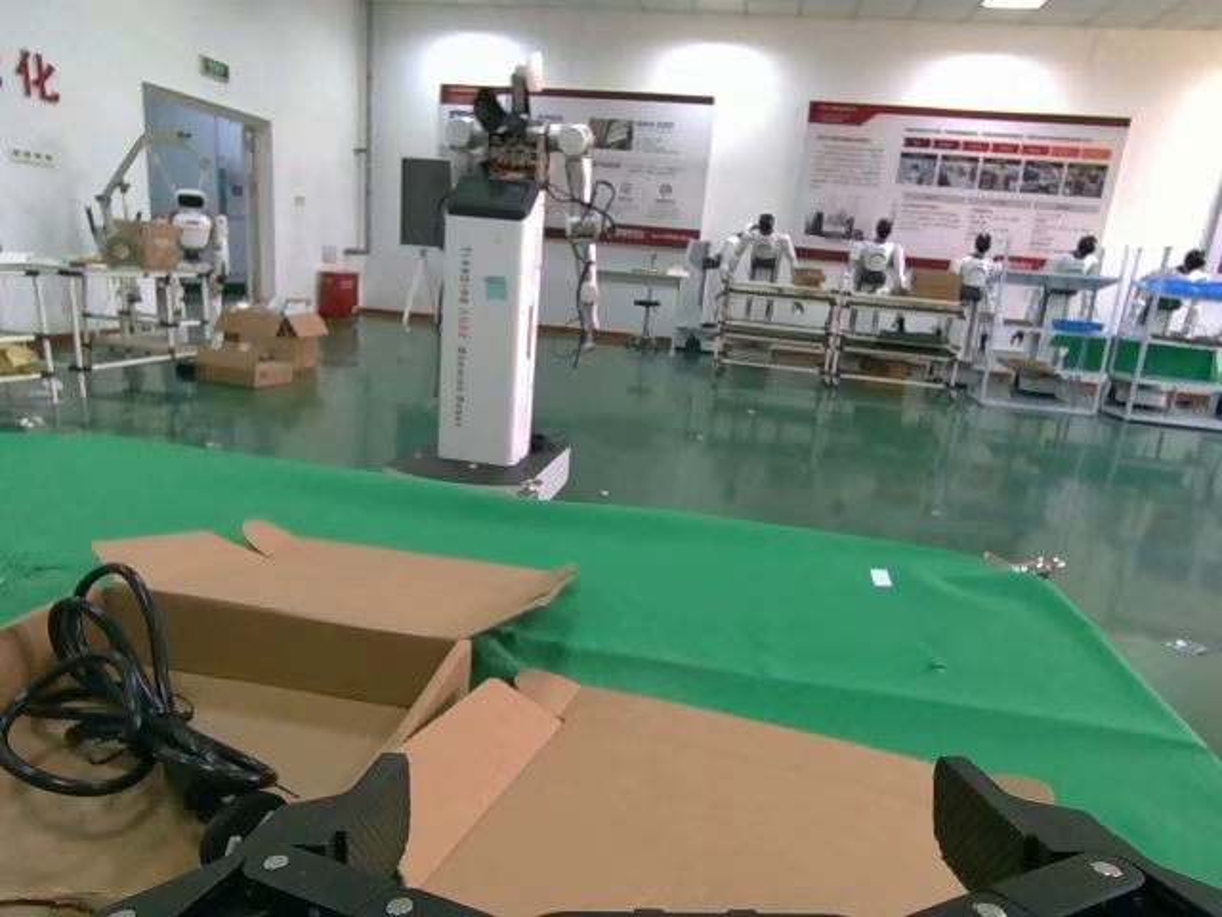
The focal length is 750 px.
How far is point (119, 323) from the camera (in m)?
4.906
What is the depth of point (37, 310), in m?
4.456
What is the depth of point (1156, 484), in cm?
404.5
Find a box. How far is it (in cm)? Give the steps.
Location: (930, 285)
Edges: (911, 282), (961, 288)
Span in the image = sqrt((961 - 911)^2 + (288 - 282)^2) = 50 px
Real span: about 36.6 cm
Depth = focal length * real span / span in the image = 750 * 36.6 / 50 = 549.0 cm
